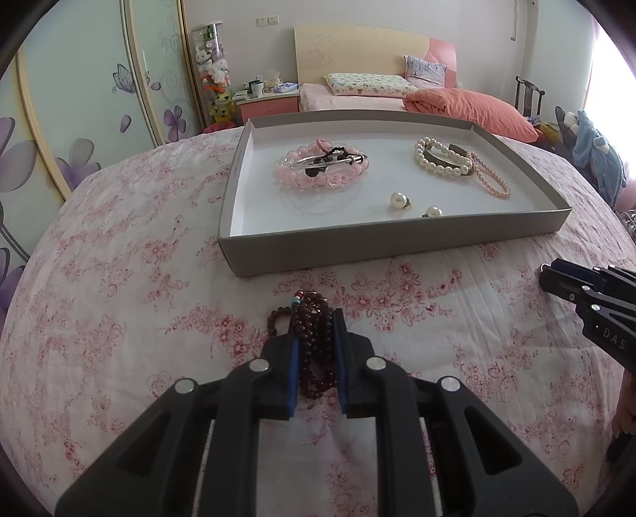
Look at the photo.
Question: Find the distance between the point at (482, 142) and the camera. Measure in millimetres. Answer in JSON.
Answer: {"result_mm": 266}

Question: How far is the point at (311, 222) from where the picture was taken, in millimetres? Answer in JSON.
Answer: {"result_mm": 177}

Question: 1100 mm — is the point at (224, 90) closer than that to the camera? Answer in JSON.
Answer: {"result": false}

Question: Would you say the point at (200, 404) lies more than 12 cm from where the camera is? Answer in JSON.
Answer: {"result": false}

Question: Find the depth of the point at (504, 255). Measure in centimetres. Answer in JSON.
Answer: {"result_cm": 15.3}

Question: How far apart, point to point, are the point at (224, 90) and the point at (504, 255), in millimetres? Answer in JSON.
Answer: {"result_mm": 2099}

